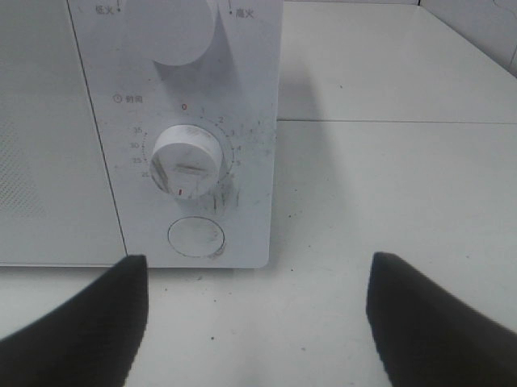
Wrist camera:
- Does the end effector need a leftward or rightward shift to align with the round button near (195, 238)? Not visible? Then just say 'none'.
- The round button near (195, 238)? left.
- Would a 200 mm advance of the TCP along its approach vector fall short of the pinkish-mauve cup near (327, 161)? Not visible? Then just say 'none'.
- none
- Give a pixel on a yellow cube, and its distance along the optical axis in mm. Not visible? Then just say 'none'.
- none
